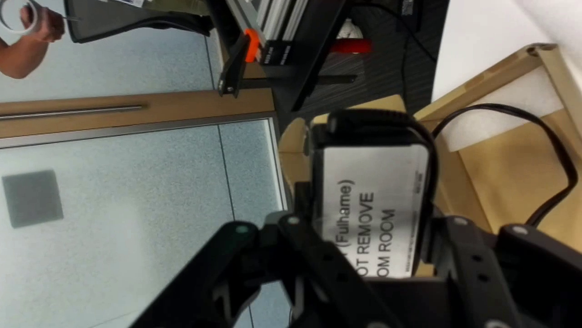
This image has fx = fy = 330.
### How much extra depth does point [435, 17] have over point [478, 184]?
781 millimeters

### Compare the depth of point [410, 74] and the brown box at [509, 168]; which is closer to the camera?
The brown box at [509, 168]

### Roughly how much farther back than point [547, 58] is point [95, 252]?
1524 millimeters

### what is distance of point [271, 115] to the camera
2227 millimeters

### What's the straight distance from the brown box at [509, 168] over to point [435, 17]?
992 millimeters

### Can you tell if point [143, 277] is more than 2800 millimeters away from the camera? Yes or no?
No

